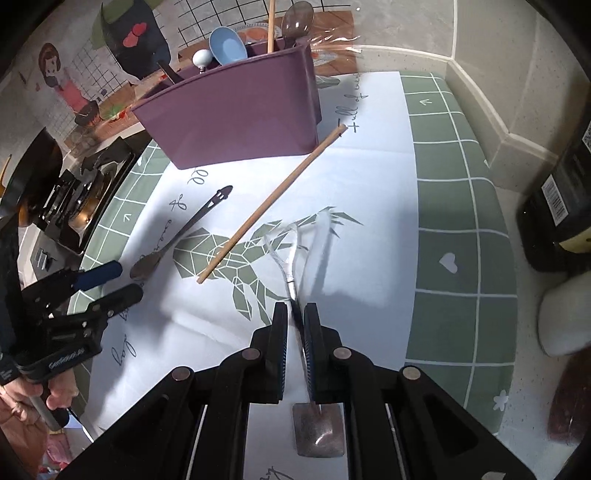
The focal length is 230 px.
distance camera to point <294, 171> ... 199 millimetres
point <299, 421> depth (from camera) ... 114 millimetres
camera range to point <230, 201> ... 203 millimetres
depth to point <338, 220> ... 169 millimetres
